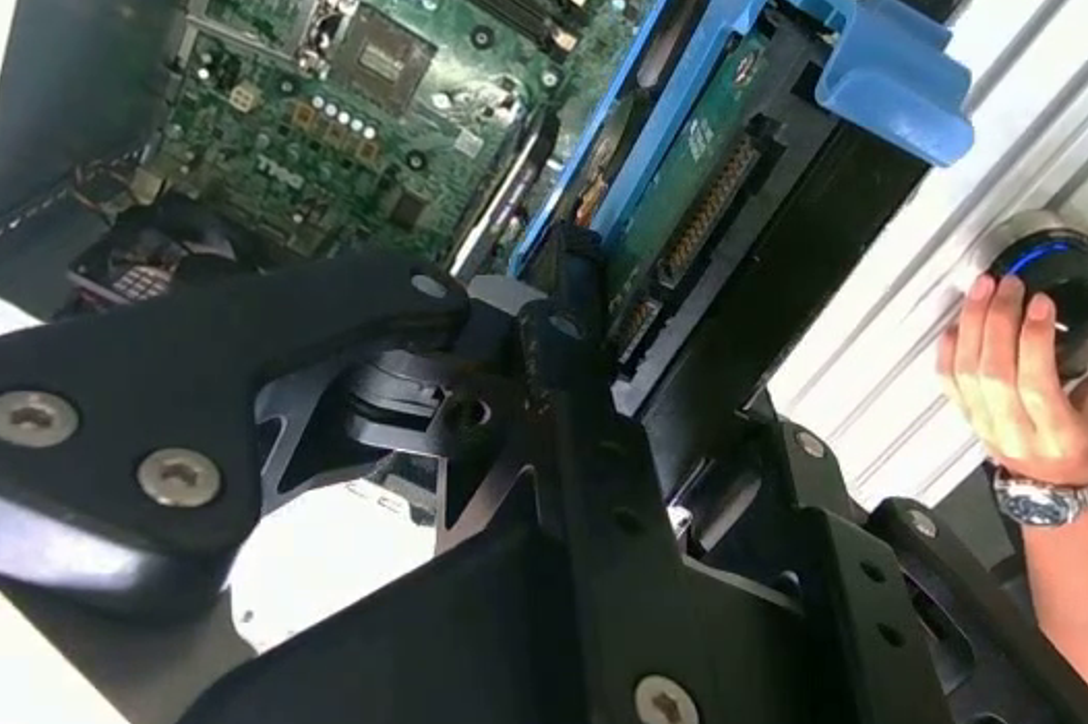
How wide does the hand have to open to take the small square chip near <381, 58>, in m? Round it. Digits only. 0.04
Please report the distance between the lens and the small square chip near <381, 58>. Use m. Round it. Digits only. 0.41
